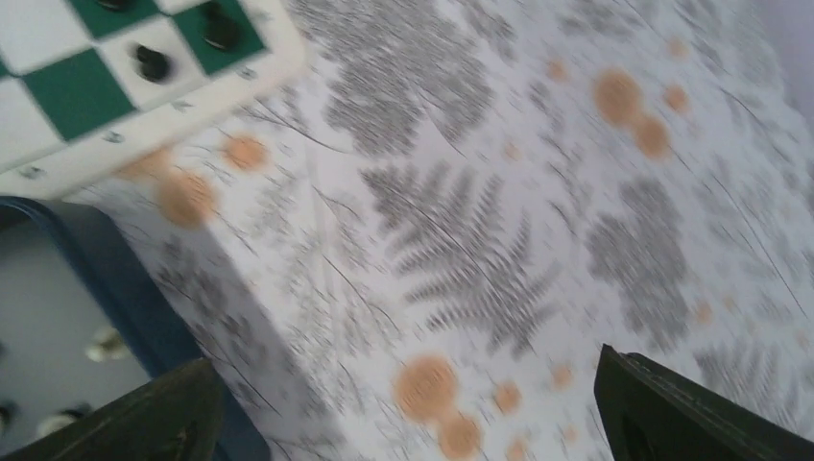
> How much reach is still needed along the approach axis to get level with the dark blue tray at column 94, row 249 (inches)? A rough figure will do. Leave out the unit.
3
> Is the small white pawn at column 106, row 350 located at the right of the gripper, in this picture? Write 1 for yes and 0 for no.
0
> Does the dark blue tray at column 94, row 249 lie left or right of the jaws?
left
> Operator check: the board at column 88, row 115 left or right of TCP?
left
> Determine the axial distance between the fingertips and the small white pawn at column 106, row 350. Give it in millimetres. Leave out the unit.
80
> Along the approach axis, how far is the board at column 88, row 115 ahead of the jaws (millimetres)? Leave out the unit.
132
